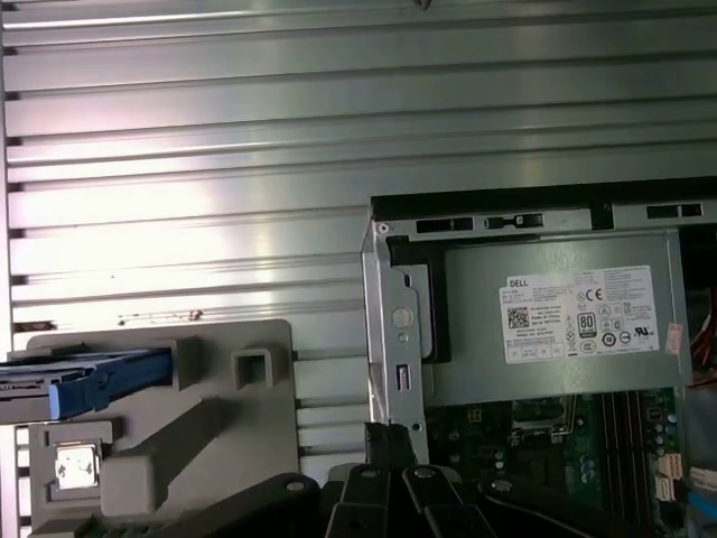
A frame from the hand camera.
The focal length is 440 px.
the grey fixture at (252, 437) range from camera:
362mm.
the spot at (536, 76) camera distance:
387mm.
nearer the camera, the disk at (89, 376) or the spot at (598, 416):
The disk at (89, 376).
